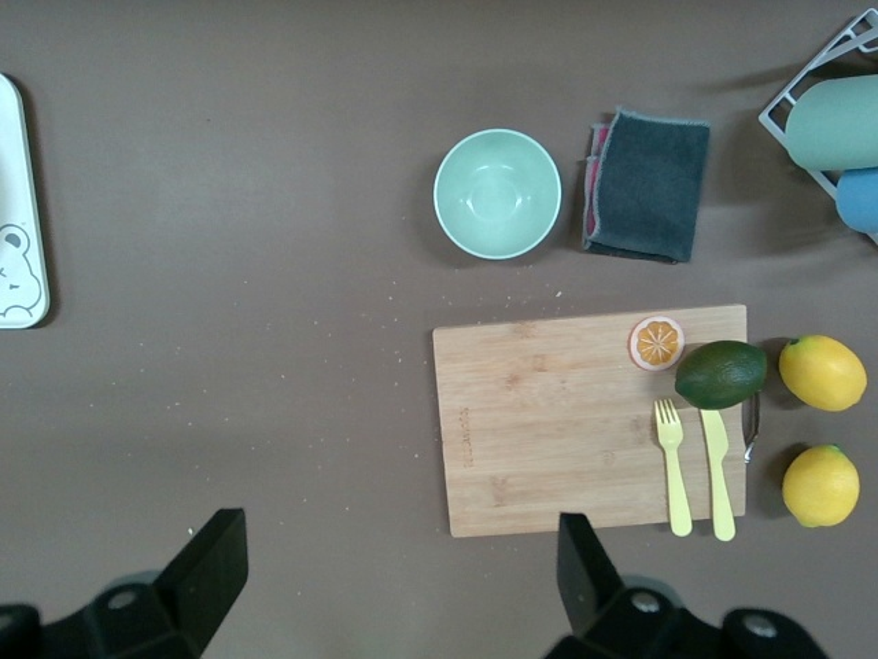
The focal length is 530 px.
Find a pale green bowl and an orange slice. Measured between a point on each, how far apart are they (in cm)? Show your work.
Pale green bowl: at (498, 181), depth ≈ 53.0 cm
Orange slice: at (656, 342), depth ≈ 55.1 cm
Gap across the image ≈ 23.1 cm
Depth gap = 55.1 - 53.0 = 2.1 cm
Distance = √(gap across the image² + depth gap²) = √(23.1² + 2.1²) = 23.2 cm
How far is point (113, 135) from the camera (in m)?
0.550
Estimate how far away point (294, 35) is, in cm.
53.1
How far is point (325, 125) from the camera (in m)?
0.544
